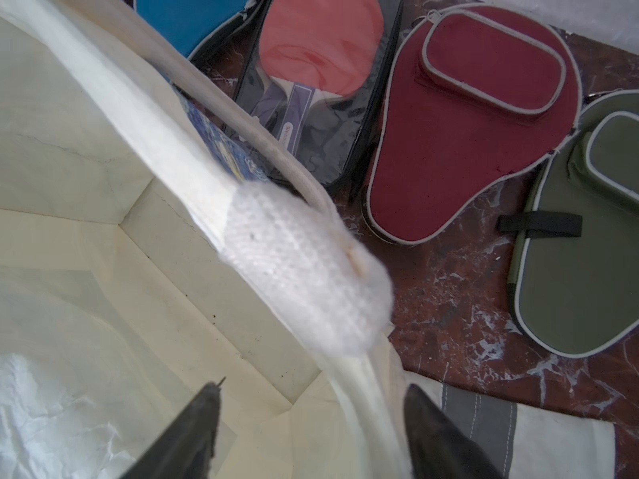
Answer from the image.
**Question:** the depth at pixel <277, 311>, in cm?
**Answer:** Maybe 7.9 centimeters.

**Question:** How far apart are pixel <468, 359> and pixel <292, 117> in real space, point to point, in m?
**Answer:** Around 0.324 meters, point to point.

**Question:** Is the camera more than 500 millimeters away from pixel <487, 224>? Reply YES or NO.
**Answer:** NO.

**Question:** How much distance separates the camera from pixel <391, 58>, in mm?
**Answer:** 327 millimeters from the camera.

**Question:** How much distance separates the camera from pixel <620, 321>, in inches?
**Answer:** 10.9 inches or so.

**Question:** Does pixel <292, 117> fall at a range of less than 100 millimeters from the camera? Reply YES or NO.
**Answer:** NO.

